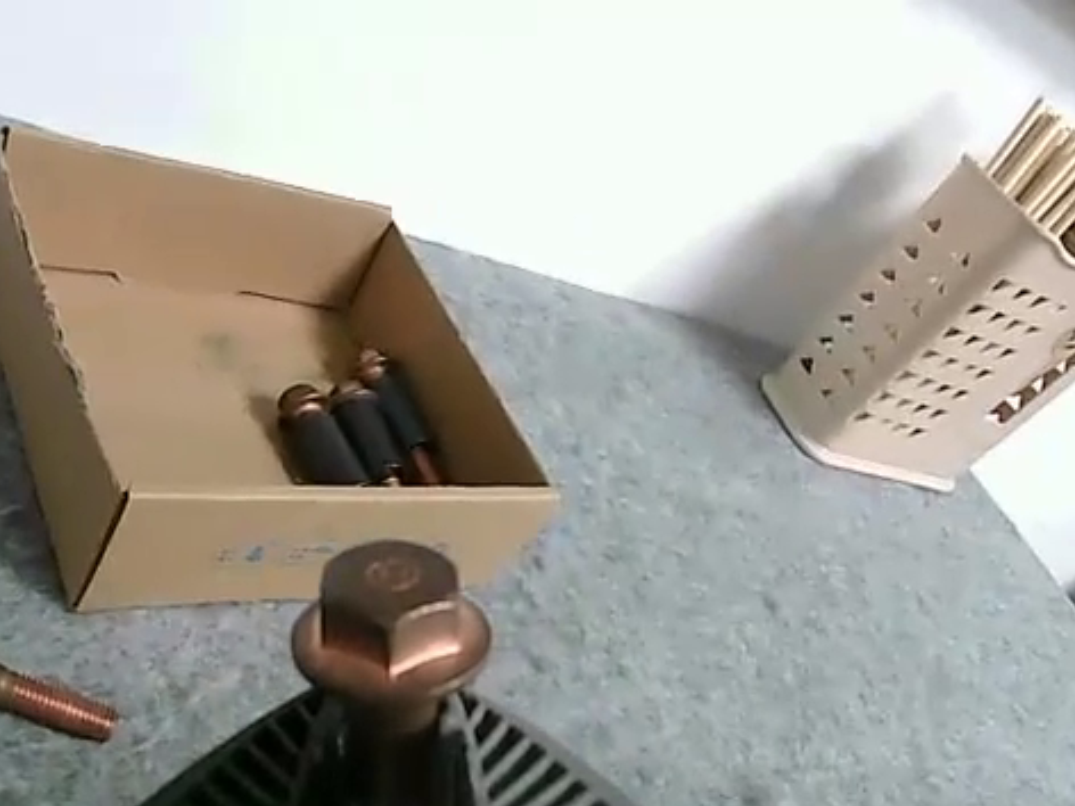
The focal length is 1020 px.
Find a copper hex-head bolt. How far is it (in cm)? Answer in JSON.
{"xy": [395, 650], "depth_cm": 10.1}
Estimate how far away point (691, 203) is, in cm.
56.7
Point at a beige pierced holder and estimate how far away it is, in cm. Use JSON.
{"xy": [941, 342], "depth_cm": 53.6}
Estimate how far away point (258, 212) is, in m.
0.38
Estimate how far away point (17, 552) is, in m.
0.29
